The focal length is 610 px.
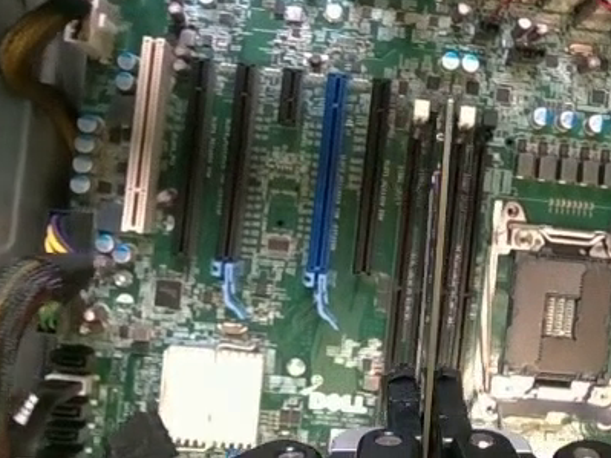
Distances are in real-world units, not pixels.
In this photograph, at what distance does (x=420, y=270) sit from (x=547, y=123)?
0.295ft

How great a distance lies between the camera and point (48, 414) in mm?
256

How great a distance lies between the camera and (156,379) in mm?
286

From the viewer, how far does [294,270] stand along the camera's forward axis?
0.924 ft

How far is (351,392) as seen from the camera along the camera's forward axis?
11.03 inches

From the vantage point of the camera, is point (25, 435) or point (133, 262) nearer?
point (25, 435)

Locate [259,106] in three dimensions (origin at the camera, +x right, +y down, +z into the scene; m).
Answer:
(-0.021, -0.057, 0.281)

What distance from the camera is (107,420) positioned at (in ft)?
0.94

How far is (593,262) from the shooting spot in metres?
0.27

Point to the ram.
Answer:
(440, 218)

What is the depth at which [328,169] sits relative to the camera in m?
0.27

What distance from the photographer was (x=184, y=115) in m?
0.28

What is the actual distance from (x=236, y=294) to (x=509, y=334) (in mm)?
128

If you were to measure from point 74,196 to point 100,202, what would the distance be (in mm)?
13

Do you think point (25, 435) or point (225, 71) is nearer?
point (25, 435)

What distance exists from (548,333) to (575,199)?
0.210 ft

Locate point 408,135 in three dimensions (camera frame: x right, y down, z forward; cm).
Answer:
(4.8, -4.4, 27.7)
